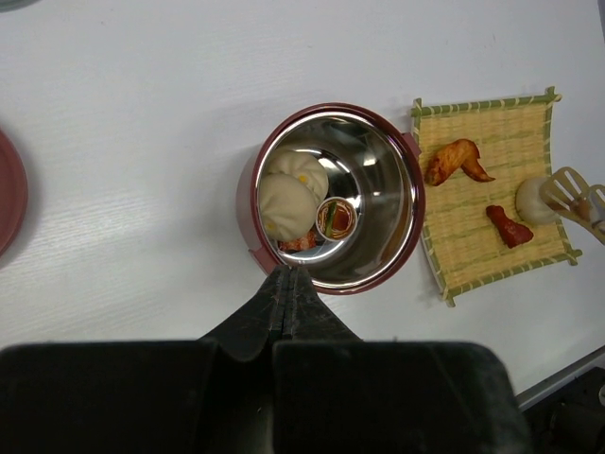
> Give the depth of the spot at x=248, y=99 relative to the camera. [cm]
The camera is 34.8 cm from the spot at x=248, y=99.
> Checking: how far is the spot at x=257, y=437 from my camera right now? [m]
It's about 0.065 m away.
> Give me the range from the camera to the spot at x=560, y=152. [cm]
Close to 48.7 cm.
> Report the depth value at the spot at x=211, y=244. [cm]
Estimated at 33.6 cm.
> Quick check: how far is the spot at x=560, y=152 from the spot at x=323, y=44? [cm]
Roughly 35.0 cm.
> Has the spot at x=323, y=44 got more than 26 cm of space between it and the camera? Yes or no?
Yes
